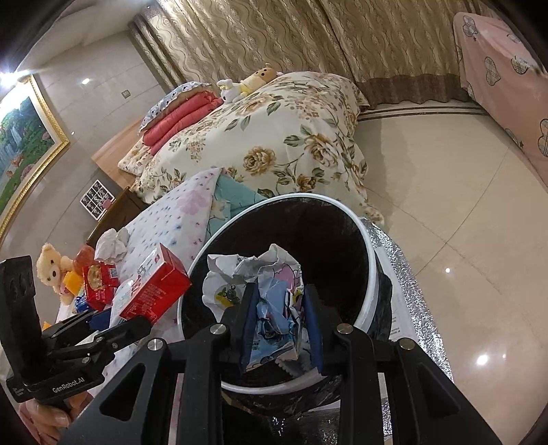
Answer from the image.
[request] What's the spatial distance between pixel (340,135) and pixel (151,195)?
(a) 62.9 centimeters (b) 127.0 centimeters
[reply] b
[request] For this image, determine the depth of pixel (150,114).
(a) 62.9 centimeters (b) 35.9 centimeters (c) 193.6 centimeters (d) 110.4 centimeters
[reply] d
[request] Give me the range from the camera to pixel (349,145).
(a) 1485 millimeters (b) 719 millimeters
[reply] b
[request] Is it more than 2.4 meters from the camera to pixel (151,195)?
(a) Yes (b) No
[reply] b
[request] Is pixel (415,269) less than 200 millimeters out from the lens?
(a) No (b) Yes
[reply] a
